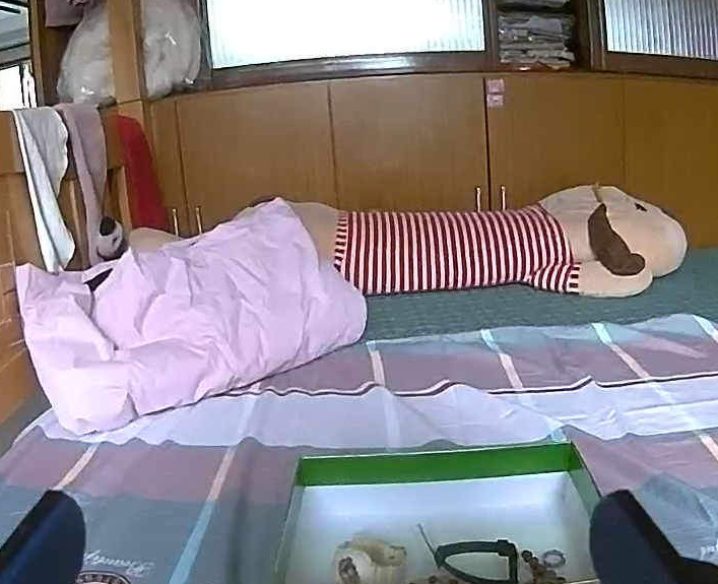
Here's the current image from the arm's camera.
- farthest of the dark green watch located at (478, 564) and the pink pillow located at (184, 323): the pink pillow
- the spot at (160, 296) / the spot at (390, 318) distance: 45cm
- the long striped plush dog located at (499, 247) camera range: 133cm
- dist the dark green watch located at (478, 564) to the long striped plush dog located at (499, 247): 90cm
